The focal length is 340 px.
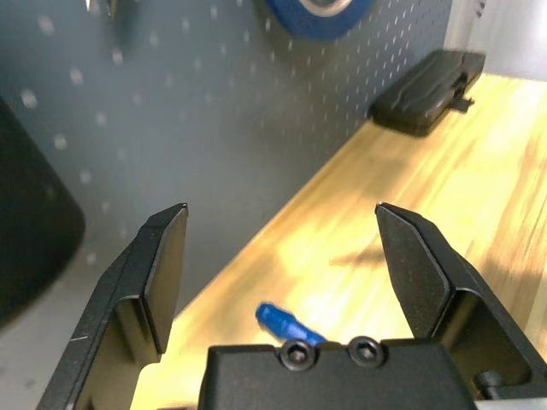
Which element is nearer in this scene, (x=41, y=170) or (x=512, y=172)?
(x=41, y=170)

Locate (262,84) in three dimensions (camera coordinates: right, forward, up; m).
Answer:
(-0.009, 0.284, 0.106)

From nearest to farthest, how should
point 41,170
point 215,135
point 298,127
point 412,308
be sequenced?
point 412,308, point 41,170, point 215,135, point 298,127

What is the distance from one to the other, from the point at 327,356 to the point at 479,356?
0.043 m

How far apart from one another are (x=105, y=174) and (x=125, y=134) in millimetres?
27

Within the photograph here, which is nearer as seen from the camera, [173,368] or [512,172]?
[173,368]

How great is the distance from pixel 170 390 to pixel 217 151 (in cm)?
19.7

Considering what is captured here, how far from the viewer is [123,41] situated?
0.600 ft

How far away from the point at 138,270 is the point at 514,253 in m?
0.344

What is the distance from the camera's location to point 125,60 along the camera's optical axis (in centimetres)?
18.7

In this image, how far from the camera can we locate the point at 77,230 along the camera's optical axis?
19.7cm

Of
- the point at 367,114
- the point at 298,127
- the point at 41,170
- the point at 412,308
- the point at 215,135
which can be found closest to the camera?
the point at 412,308

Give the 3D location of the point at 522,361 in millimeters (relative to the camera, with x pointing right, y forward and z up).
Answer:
(51, 67, -31)

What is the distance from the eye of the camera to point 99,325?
72 mm

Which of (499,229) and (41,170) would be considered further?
(499,229)

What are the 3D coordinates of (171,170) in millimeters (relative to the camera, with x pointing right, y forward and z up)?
(-73, 237, 27)

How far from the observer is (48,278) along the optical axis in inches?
7.58

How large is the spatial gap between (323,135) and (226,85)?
177 mm

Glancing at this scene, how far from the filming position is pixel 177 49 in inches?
8.30

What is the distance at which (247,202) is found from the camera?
324 millimetres

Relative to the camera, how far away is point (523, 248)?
0.313m

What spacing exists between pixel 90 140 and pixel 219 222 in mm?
137

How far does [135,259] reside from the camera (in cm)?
9.1
